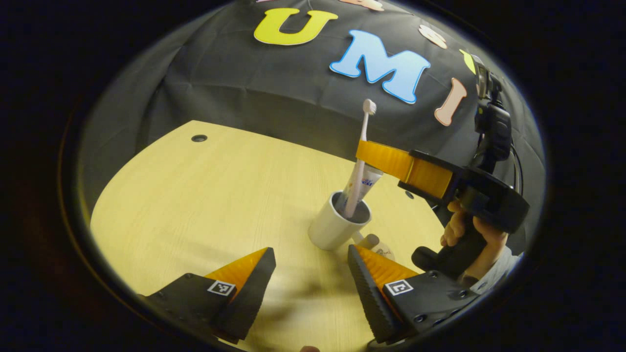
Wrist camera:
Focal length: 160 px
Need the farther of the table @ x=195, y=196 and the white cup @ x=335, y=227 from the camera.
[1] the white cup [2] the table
[2] the table
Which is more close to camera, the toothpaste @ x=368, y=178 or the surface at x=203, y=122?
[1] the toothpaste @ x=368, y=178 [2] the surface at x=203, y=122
[1] the toothpaste @ x=368, y=178
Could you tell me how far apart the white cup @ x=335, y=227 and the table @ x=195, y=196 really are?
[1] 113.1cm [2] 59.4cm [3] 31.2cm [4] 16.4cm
[3] 31.2cm
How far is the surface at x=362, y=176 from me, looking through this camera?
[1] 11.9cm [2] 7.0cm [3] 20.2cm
[3] 20.2cm
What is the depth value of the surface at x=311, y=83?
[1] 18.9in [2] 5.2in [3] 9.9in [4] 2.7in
[1] 18.9in
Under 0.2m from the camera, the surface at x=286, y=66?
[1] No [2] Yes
[1] No
